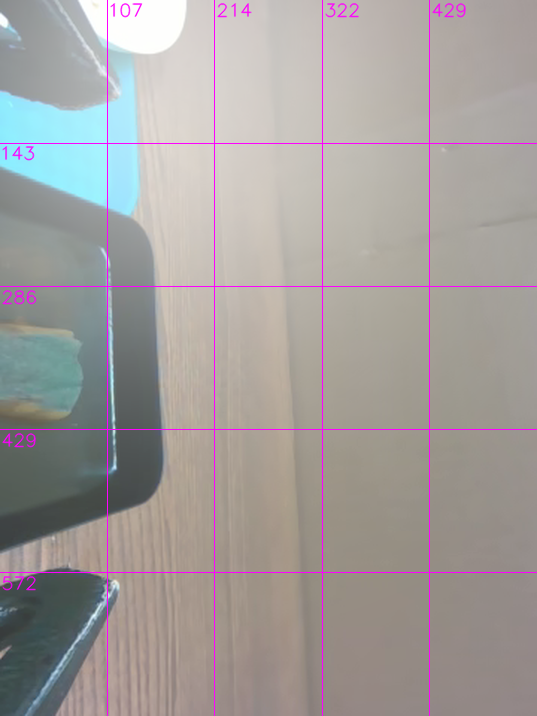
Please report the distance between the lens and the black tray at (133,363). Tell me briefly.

33.8 cm or so.

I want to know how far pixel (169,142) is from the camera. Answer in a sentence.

Pixel (169,142) sits about 43.8 cm away.

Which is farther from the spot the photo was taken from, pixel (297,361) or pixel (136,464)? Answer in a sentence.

Pixel (297,361) is more distant.

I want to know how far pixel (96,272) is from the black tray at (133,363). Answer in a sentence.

I'd say 7.0 cm.

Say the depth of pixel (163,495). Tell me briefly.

Maybe 39.2 cm.

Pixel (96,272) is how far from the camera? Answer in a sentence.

It's roughly 33.9 cm from the lens.

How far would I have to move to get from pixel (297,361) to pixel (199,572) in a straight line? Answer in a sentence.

My estimate is 29.6 cm.

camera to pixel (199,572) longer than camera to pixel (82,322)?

yes

